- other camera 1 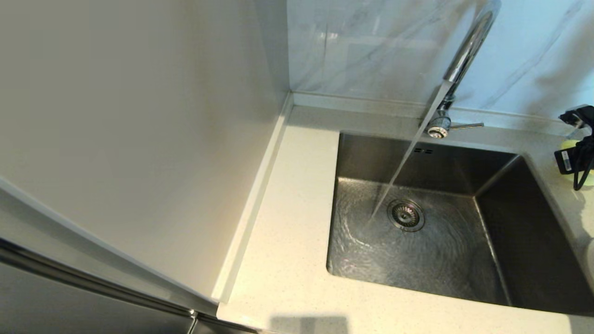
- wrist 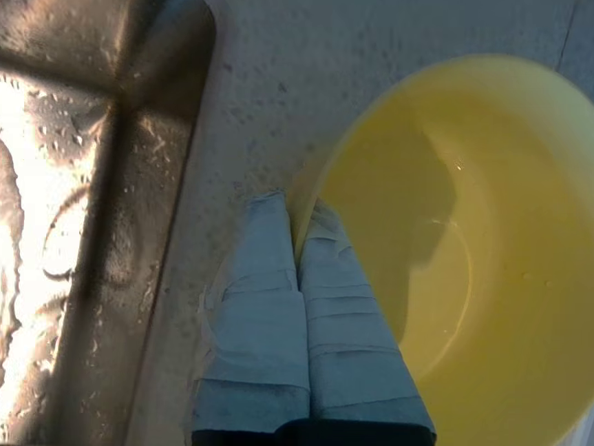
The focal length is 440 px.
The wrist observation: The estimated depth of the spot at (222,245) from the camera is 17.2cm.
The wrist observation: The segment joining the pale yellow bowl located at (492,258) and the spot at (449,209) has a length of 3.0cm.
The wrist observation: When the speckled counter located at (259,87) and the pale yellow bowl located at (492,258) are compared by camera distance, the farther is the pale yellow bowl.
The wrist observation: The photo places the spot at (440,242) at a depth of 19.3cm.
